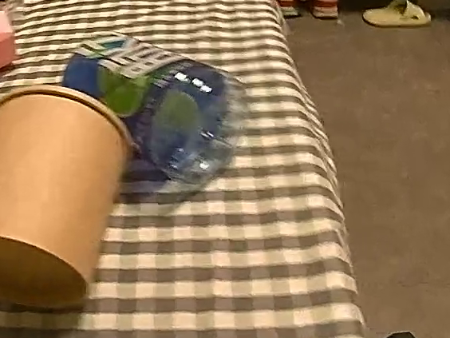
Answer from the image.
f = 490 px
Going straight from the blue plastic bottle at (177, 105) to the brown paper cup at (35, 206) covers 0.103 m.
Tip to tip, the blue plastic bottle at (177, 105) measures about 0.117 m.
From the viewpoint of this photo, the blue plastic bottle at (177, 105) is 0.272 m away.
